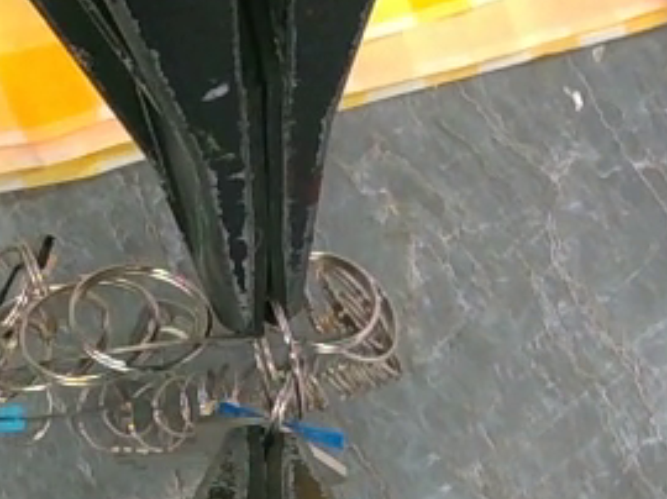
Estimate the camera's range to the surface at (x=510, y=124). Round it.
39 cm
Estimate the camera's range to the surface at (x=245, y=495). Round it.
11 cm
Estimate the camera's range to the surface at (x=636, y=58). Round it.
43 cm
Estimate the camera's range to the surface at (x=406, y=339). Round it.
36 cm
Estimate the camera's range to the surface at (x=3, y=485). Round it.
29 cm
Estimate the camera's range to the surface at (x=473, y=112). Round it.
39 cm
